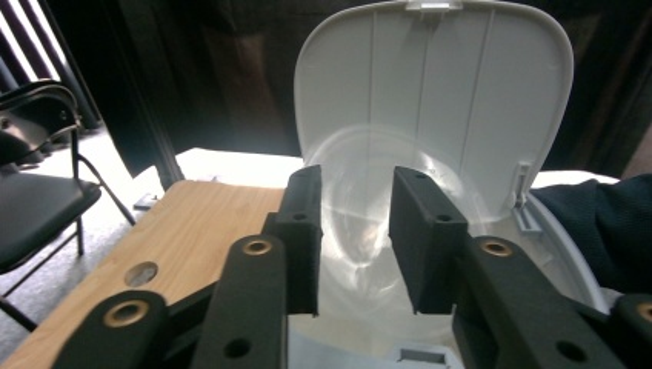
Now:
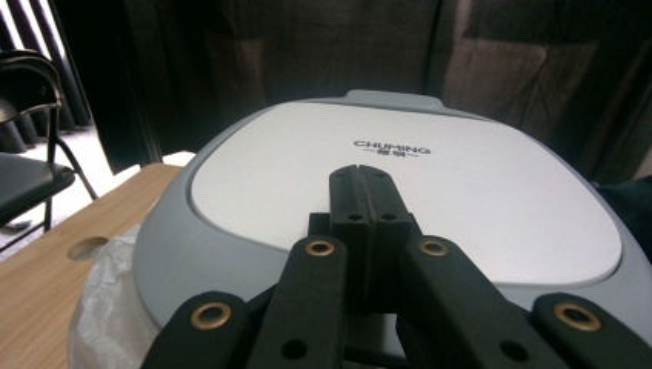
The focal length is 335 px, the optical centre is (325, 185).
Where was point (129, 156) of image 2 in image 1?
[145, 158]
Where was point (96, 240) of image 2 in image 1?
[145, 265]
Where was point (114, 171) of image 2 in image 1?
[132, 174]
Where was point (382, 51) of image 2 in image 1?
hidden
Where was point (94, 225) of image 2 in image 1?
[140, 250]
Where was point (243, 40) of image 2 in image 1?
[243, 36]
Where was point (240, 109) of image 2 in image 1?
[246, 104]
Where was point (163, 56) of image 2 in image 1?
[165, 57]
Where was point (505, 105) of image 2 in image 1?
hidden
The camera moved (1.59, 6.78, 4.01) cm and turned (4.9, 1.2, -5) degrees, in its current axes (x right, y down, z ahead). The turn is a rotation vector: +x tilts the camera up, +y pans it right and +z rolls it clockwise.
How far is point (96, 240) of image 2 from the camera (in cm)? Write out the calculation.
Match in image 1: (145, 265)
Lens distortion: small
Corrected for the turn = (145, 265) rotated by (-4.9, -1.2, 5) degrees = (124, 280)
Disparity in y = 280 − 240 = 40 px
Pixels from centre = 280 − 185 = 95 px
Depth = (focal length × move down − pixels from centre × move ahead) ÷ disparity = (335 × 6.78 − 95 × 4.01) ÷ 40 = (2271.3 − 380.95) ÷ 40 = 1890.35 ÷ 40 = 47.3 cm
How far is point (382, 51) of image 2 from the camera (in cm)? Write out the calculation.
Match in image 1: hidden, so can't triangulate
Depth ≈ 120.1 cm
